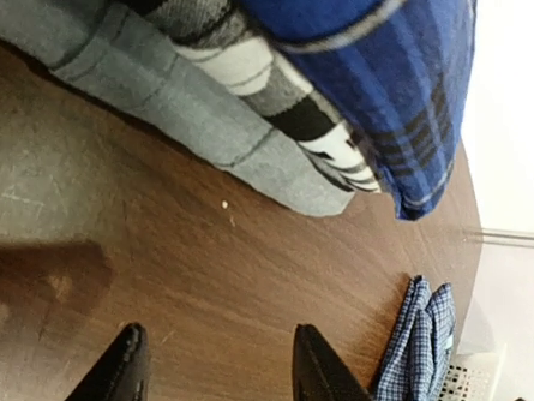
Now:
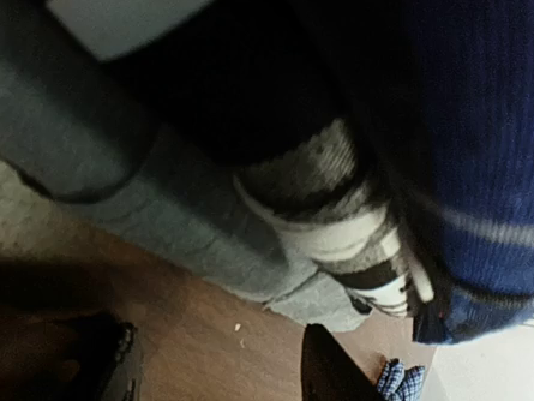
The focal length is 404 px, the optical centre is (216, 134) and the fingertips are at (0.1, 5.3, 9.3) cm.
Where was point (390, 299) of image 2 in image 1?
[346, 158]
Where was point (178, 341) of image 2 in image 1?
[168, 208]
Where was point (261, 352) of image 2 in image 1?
[254, 234]
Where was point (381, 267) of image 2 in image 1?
[305, 105]
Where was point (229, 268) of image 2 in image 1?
[182, 119]
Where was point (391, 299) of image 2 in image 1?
[347, 158]
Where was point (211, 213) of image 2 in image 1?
[155, 63]
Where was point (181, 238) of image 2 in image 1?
[136, 87]
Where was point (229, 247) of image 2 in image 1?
[177, 94]
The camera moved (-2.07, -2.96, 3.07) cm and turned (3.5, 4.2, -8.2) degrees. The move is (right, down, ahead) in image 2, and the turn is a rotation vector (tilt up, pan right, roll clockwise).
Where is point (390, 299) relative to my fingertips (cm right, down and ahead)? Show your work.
Match in image 1: (346, 158)
Lens distortion: too large to triangulate
Estimated depth ≈ 10.9 cm
Right of the camera ≈ 5.3 cm
Down from the camera ≈ 5.0 cm
Offset = (right, down, depth) − fingertips = (5.3, 5.0, 10.9) − (0.1, 5.3, 9.3) = (5.2, -0.3, 1.6) cm
Between the fingers? no
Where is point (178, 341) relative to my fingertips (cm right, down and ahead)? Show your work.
Match in image 1: (168, 208)
Lens distortion: too large to triangulate
Estimated depth ≈ 10.9 cm
Right of the camera ≈ -1.1 cm
Down from the camera ≈ 6.1 cm
Offset = (right, down, depth) − fingertips = (-1.1, 6.1, 10.9) − (0.1, 5.3, 9.3) = (-1.2, 0.8, 1.6) cm
Between the fingers? maybe
